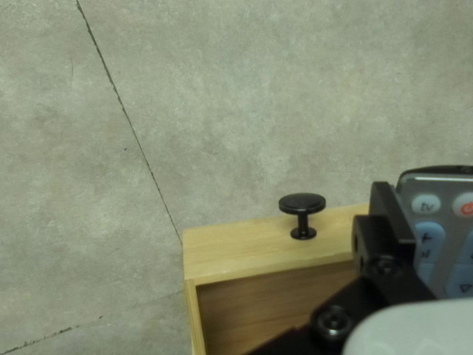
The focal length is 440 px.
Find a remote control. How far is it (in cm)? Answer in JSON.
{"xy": [467, 204], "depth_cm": 15.4}
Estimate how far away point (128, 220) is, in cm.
38.1
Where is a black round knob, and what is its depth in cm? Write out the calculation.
Location: (300, 204)
Endpoints: (302, 193), (302, 239)
Size in pixels = 239 − 193 = 46 px
True size ≈ 3.0 cm
Depth = focal length × true size ÷ size in pixels = 440 × 3.0 ÷ 46 = 28.7 cm
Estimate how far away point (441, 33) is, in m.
0.384
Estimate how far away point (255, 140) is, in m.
0.381
